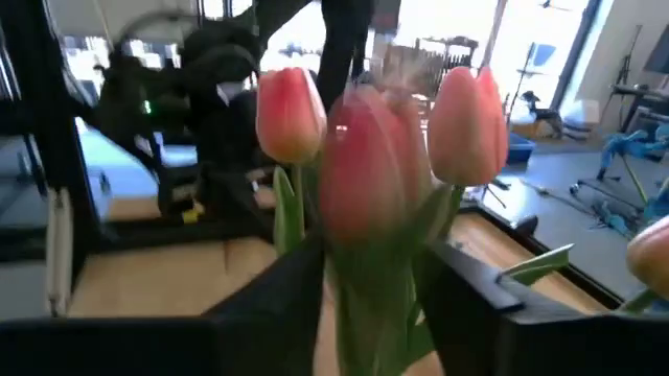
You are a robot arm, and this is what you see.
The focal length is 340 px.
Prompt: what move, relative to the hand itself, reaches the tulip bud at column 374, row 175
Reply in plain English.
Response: To get to the tulip bud at column 374, row 175: 0.001 m to the left, 0.024 m up and 0.001 m back.

